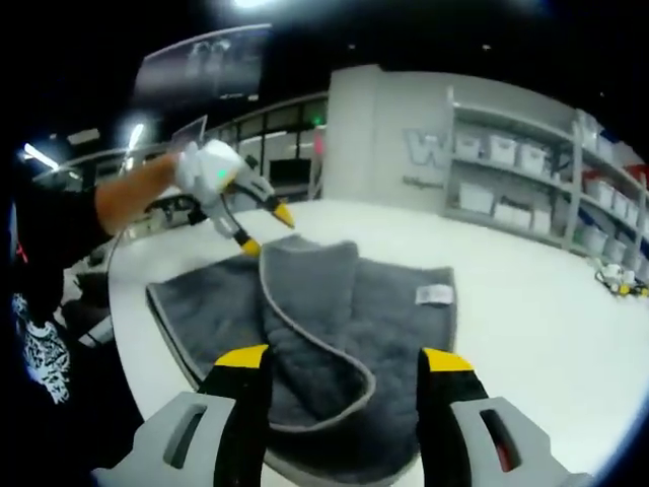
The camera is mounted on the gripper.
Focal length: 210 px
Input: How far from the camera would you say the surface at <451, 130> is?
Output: 159.0 cm
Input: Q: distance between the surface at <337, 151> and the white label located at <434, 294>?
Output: 285.3 cm
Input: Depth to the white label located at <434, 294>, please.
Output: 26.0 cm
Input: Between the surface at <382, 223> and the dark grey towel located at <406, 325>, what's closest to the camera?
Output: the dark grey towel located at <406, 325>
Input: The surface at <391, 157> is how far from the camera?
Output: 253.0 cm
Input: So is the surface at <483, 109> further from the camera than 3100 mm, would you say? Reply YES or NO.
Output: NO
